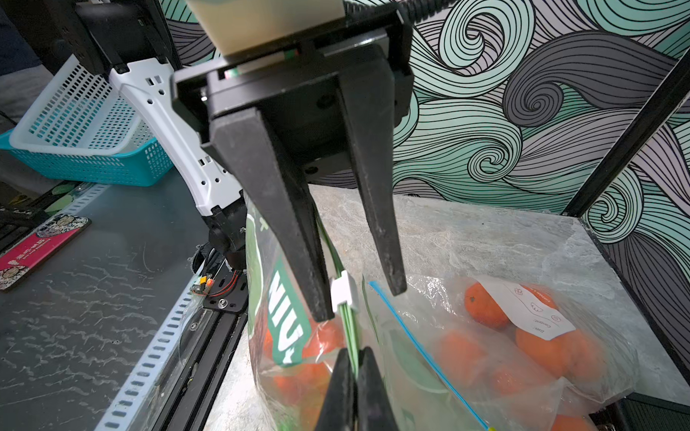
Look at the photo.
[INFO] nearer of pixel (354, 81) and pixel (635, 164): pixel (354, 81)
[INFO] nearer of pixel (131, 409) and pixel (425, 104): pixel (131, 409)
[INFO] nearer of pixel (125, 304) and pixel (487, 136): pixel (125, 304)
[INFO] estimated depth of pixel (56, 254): 19.8in
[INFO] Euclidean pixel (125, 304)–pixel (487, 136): 31.4in
